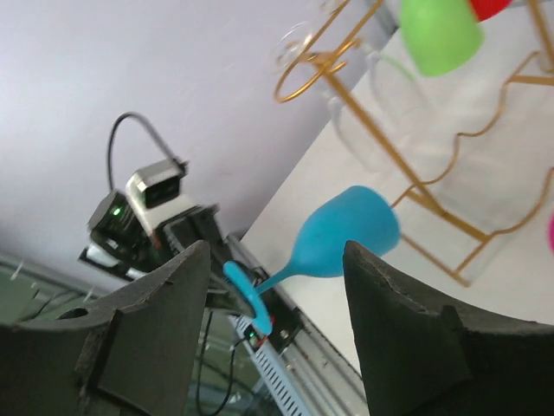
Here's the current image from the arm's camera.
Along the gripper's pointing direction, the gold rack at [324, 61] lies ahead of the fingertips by 22.2 centimetres.
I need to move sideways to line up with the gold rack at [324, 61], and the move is 4.5 centimetres right.
